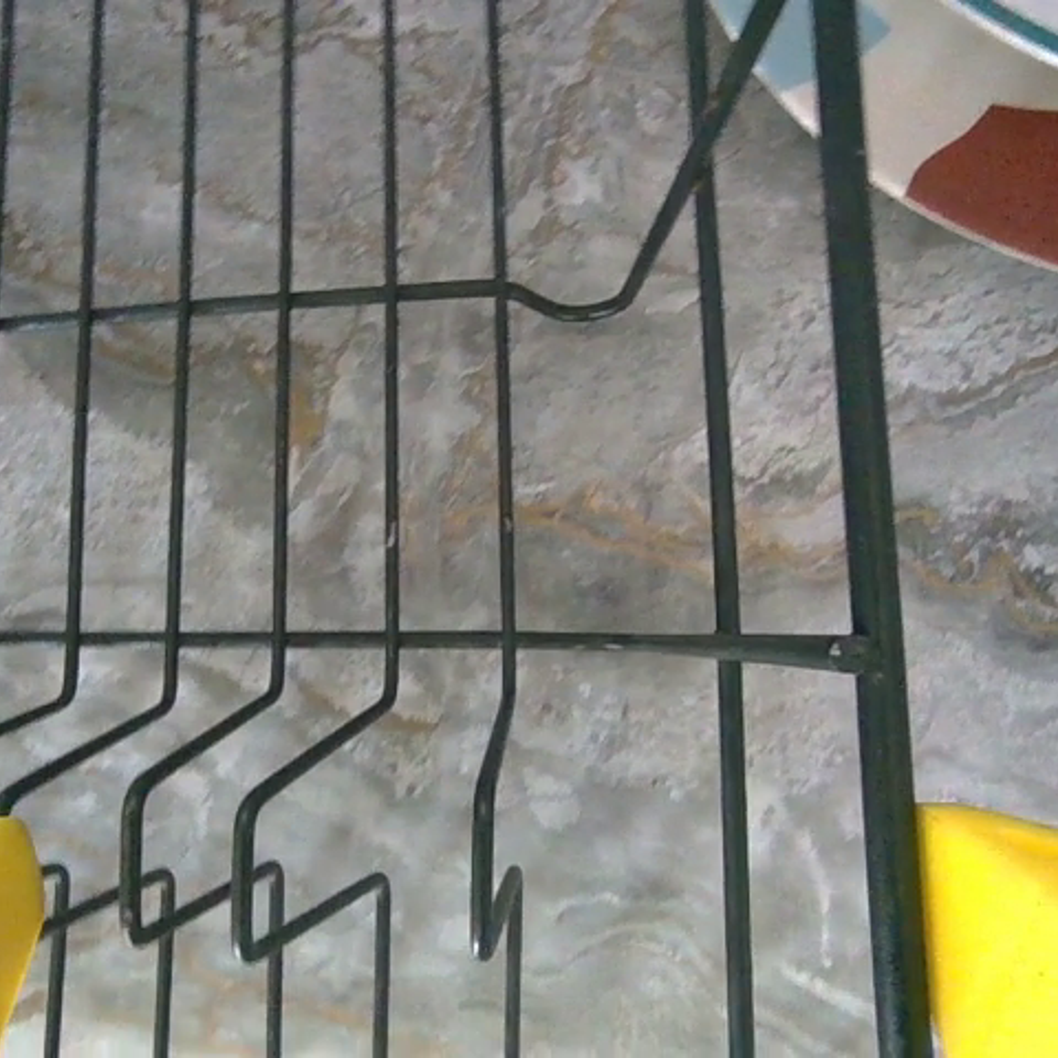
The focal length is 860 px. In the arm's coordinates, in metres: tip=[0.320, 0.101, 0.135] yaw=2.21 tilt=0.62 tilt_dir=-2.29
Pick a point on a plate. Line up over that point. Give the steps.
Plate: at (1001, 144)
Where the gripper would land: (531, 753)
Error right in the image ~ 0.111 m
Error up in the image ~ 0.132 m
Image right, in the arm's axes = (cos(yaw), sin(yaw)) = (cos(2.21), sin(2.21)) = (-0.597, 0.803)
Image up, in the arm's axes = (-sin(yaw), cos(yaw)) = (-0.803, -0.597)
Move = error right * image right + error up * image up = 0.111 * (-0.597, 0.803) + 0.132 * (-0.803, -0.597) = (-0.172, 0.010) m
Goal = tip + move = (0.320, 0.101) + (-0.172, 0.010) = (0.148, 0.111) m
Length of the move = sqrt((-0.172)**2 + 0.010**2) = 0.172 m
Already lined up (within 0.02 m)? 0.172 >= 0.02, so no
